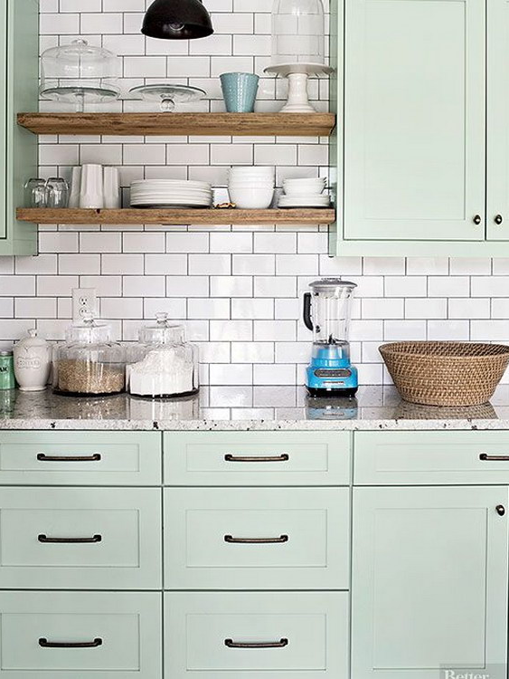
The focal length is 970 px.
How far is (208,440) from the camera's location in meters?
3.08

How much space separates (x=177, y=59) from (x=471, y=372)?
5.37 feet

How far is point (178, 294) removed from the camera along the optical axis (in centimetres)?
379

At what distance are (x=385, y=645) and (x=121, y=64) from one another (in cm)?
233

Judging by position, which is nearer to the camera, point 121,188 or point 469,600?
point 469,600

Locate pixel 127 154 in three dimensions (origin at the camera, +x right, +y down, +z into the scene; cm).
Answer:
(-49, -71, 377)

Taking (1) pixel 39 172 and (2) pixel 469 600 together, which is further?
(1) pixel 39 172

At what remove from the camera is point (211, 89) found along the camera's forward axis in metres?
3.75

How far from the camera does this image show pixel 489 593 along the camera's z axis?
3.13 m

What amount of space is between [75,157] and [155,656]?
1877mm

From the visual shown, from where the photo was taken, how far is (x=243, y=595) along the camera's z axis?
10.2 ft

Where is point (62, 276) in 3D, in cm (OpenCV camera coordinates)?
(-75, -24, 380)

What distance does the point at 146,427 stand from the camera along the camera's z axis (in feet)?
10.0

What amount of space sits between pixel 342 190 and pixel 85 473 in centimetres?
130

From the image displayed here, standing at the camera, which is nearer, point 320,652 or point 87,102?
point 320,652

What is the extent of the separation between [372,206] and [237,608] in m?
1.43

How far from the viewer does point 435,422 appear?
3094mm

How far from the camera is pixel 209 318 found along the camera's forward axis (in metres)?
3.80

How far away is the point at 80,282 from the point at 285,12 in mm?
1279

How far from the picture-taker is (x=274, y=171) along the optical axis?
3.76 meters

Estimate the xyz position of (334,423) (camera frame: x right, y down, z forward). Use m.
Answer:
(0.25, 0.26, 3.08)
